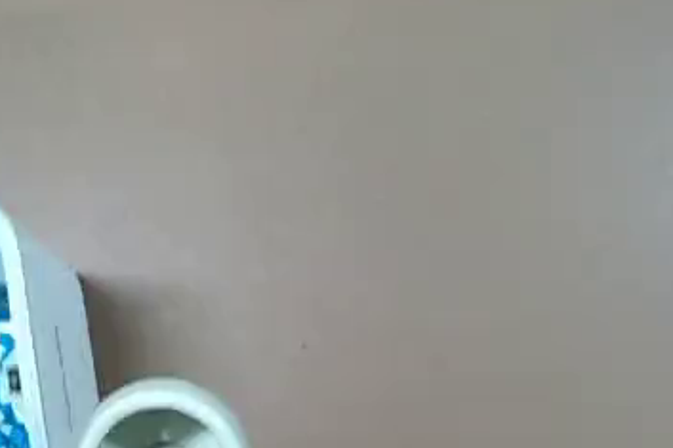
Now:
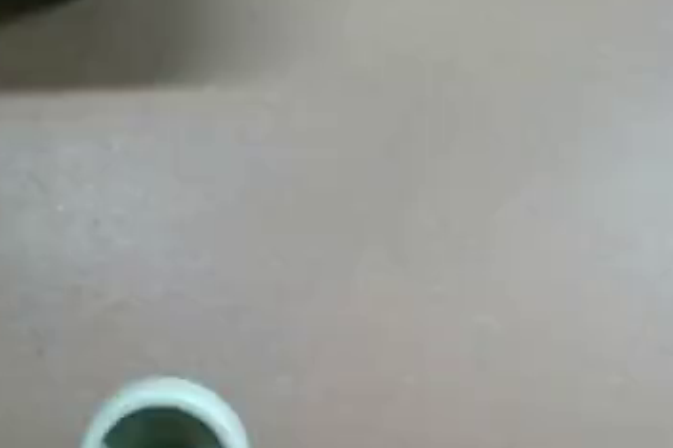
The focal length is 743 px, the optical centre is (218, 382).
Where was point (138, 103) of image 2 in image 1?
out of view
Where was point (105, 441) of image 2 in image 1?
moved
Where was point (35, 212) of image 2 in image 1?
out of view
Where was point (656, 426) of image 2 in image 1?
out of view
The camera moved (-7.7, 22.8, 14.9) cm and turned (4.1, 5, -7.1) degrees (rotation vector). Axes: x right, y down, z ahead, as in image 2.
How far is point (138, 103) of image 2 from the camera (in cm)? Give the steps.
Same point in image 1: out of view, so can't triangulate
Depth by eye ~ 24.7 cm
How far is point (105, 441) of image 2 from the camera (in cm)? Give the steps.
Same point in image 1: it moved, so can't triangulate
Depth by eye ~ 13.0 cm
